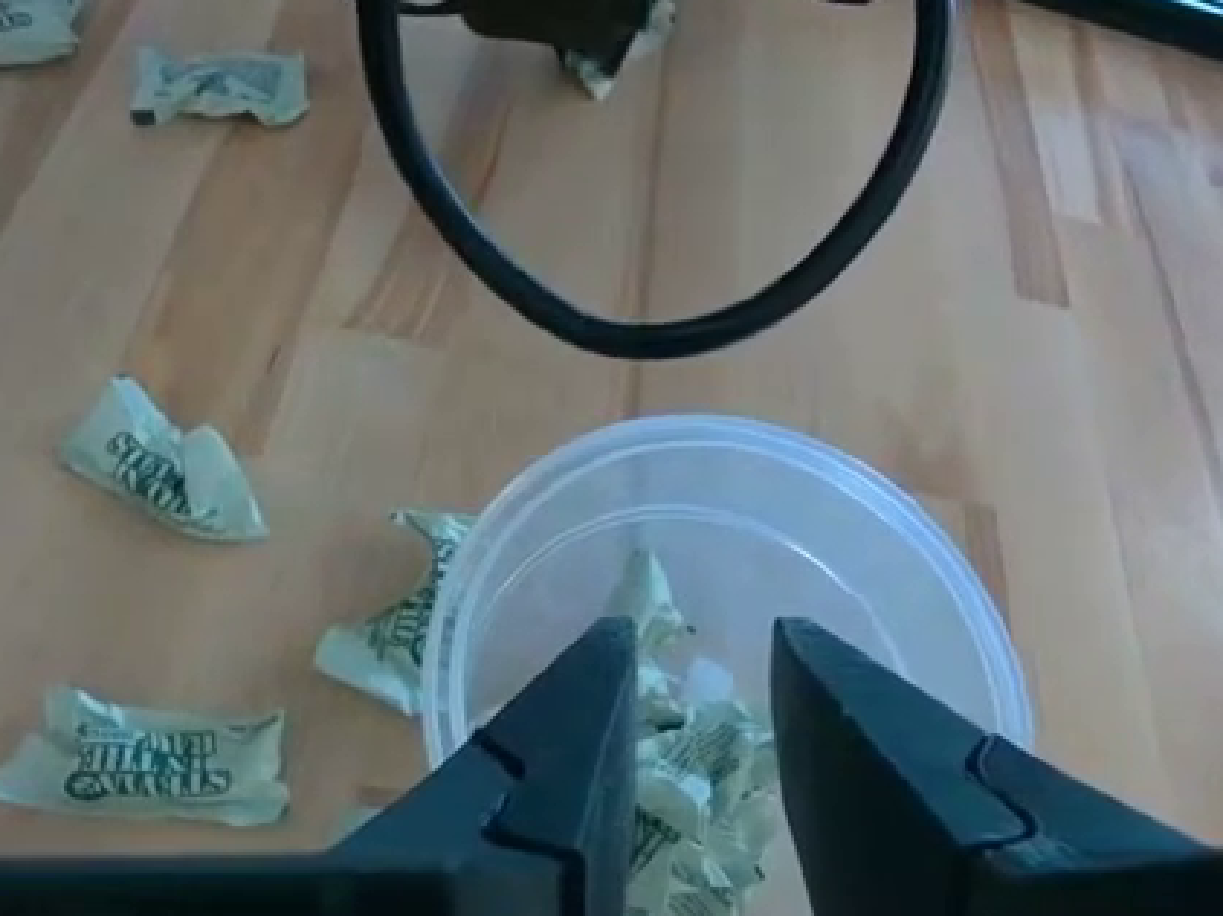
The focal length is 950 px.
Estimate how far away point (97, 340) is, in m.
0.25
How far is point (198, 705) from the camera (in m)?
0.21
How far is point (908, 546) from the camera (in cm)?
18.2
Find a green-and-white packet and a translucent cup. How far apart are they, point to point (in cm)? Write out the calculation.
Green-and-white packet: pixel (123, 760), depth: about 19.9 cm
Translucent cup: pixel (786, 531), depth: about 20.0 cm
Offset across the image: about 14.9 cm
Depth offset = 20.0 - 19.9 = 0.1 cm
Distance = sqrt(offset across the image^2 + depth offset^2) = sqrt(14.9^2 + 0.1^2) = 14.9 cm
